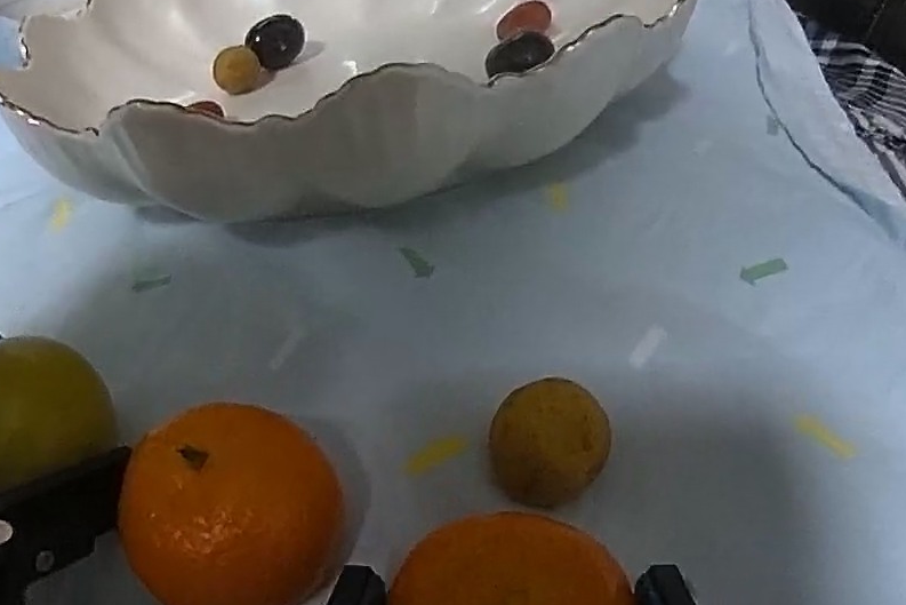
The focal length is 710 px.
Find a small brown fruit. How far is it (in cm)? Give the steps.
Pixel: (550, 439)
Edges: (500, 490), (594, 396)
Size in the image = √((594 − 500)² + (490 − 396)²) = 133 px
Real size ≈ 2.8 cm
Depth = focal length × real size ÷ size in the image = 710 × 2.8 ÷ 133 = 14.9 cm
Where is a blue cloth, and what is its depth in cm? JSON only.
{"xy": [728, 315], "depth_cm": 18.1}
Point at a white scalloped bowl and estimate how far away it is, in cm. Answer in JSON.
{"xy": [384, 143], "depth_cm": 16.6}
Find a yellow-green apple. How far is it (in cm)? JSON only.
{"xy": [24, 413], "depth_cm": 12.5}
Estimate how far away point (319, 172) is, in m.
0.173
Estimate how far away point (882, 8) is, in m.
0.275
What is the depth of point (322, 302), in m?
0.192
